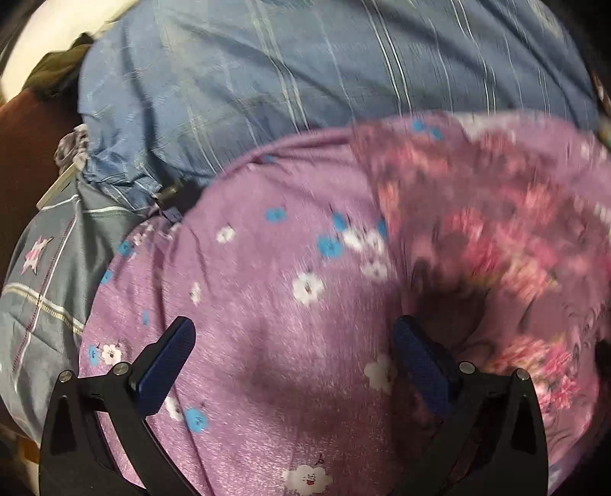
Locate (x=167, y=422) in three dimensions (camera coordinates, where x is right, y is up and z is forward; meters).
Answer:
(-0.091, -0.125, 0.117)

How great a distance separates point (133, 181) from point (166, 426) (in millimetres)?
383

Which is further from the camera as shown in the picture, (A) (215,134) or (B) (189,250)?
(A) (215,134)

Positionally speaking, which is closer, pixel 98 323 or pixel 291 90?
pixel 98 323

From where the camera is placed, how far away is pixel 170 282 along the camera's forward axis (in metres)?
0.209

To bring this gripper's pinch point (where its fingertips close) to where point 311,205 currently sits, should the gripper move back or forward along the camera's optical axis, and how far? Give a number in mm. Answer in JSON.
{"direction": "forward", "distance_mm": 87}

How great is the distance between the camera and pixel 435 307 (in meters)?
0.097

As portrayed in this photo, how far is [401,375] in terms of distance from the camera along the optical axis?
0.321 ft

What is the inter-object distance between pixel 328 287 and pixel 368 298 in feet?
0.092

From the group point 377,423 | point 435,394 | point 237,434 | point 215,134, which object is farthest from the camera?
point 215,134

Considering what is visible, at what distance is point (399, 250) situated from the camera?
13.1 centimetres

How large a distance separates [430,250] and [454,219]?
0.071 feet

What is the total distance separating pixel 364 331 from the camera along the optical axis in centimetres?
12.2

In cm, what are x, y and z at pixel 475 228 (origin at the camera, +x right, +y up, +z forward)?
(9.3, 1.1, 9.4)

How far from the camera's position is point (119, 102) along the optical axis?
261mm

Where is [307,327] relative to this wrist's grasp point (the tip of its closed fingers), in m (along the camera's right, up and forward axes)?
(0.009, -0.014, 0.010)

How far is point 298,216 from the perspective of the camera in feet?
0.700

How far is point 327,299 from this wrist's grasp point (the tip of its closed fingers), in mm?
27

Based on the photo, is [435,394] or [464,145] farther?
[464,145]

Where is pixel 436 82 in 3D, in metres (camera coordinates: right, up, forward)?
(0.191, 0.223, 0.209)

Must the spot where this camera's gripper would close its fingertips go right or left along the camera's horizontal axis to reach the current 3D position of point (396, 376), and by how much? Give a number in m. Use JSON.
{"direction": "right", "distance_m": 0.052}

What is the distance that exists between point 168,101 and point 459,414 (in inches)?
17.23

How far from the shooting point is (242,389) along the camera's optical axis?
0.127m

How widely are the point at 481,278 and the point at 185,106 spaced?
388mm

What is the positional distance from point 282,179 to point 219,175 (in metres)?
0.122

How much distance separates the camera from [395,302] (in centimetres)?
12.7

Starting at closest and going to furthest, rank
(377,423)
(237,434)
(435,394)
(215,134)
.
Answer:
(435,394) → (377,423) → (237,434) → (215,134)
